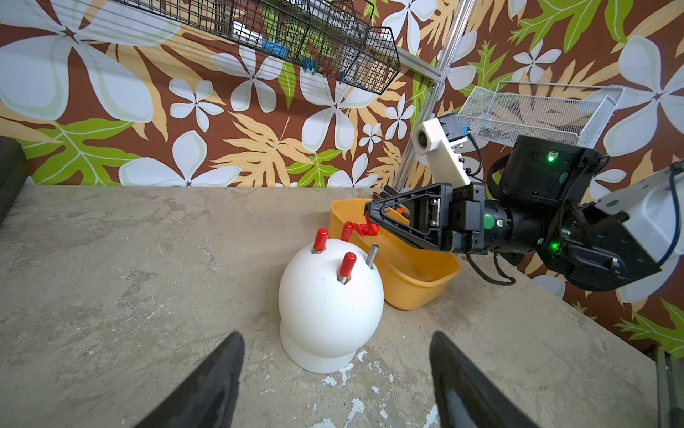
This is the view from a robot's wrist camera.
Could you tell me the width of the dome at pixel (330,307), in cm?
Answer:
10.5
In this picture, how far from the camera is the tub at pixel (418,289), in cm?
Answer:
33.9
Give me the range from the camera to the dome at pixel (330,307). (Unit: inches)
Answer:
8.6
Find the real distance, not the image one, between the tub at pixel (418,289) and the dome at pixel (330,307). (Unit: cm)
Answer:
17.0
